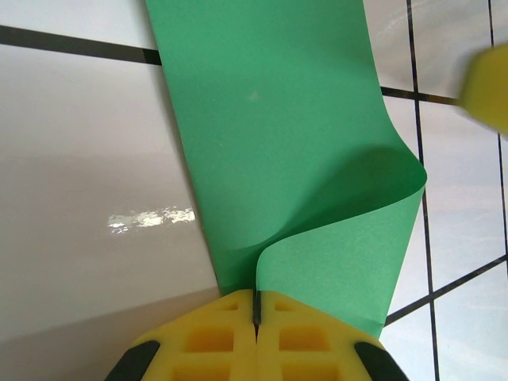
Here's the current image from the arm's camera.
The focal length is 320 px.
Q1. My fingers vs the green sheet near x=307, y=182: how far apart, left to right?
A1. Right: 1.7 cm.

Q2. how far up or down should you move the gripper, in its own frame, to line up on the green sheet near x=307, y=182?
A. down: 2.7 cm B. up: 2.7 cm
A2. B. up: 2.7 cm

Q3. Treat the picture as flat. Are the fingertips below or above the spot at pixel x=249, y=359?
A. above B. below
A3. A. above

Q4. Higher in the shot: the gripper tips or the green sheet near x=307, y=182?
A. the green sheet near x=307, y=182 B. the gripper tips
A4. A. the green sheet near x=307, y=182

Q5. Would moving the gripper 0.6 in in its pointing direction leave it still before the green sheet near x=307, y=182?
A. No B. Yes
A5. B. Yes

